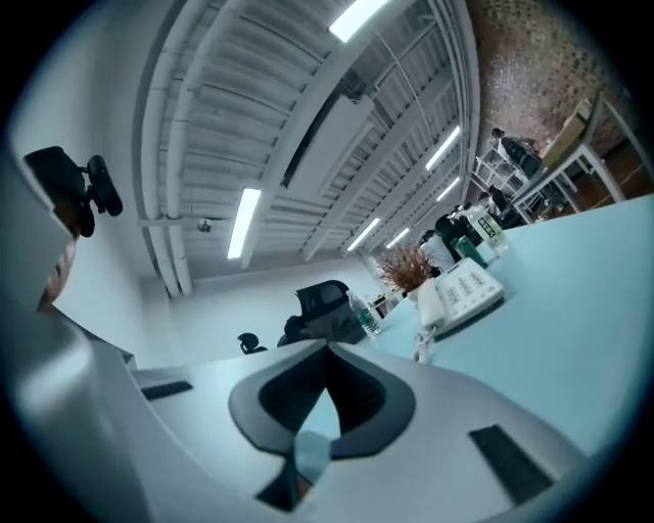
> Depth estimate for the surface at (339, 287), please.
91 cm
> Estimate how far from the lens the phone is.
25 cm
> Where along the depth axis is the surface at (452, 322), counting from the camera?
22 cm
